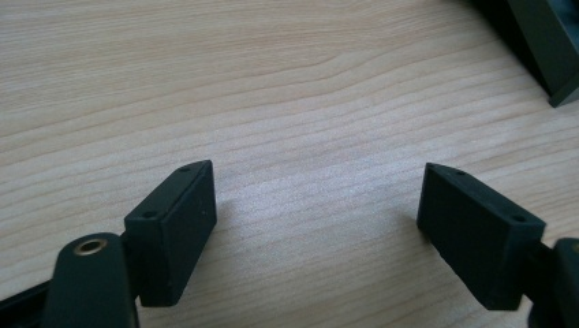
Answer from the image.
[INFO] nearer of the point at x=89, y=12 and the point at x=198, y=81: point at x=198, y=81
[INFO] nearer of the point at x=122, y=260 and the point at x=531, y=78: point at x=122, y=260
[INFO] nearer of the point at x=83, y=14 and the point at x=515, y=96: point at x=515, y=96
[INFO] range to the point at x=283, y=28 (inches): 6.2
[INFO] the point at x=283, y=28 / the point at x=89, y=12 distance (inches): 4.2
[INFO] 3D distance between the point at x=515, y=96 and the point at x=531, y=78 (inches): 0.7
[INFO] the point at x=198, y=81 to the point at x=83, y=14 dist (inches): 3.3
